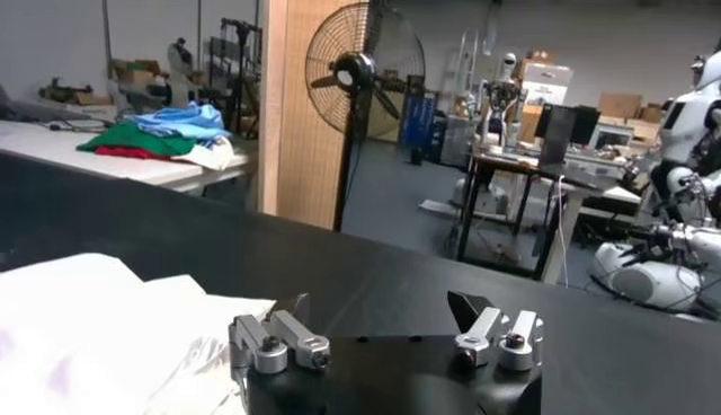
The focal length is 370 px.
<question>camera distance: pixel 207,78 less than pixel 189,234?</question>
<answer>No.</answer>
<question>Using depth, how far is pixel 293,65 from pixel 189,234?</question>
<answer>Around 1.56 meters.</answer>
<question>Estimate how far from the lens pixel 675,54 is.</question>
<answer>Around 5.95 meters.</answer>
<question>What's the spatial distance between pixel 675,54 and pixel 687,276?</question>
<answer>Around 5.66 meters.</answer>
<question>Find the depth of pixel 687,276.</question>
<answer>Around 2.24 meters.</answer>
<question>Report the point-to-point distance between pixel 662,137 and pixel 207,78.</question>
<answer>Around 4.76 meters.</answer>
<question>Pixel 662,137 and pixel 293,65: which is further from the camera?</question>
<answer>Pixel 662,137.</answer>
<question>What's the depth of pixel 614,162 in this frame?</question>
<answer>Around 3.04 meters.</answer>
